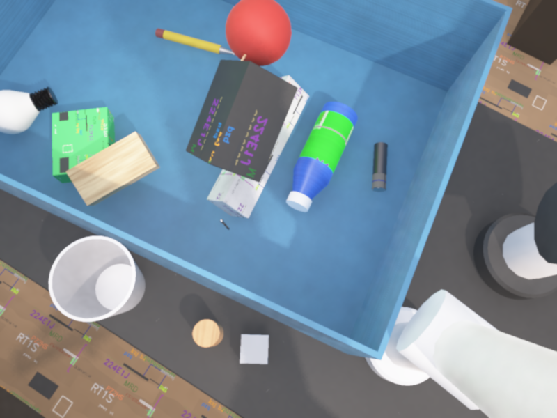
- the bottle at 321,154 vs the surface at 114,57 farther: the surface at 114,57
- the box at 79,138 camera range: 57.9 cm
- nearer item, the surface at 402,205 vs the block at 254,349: the block at 254,349
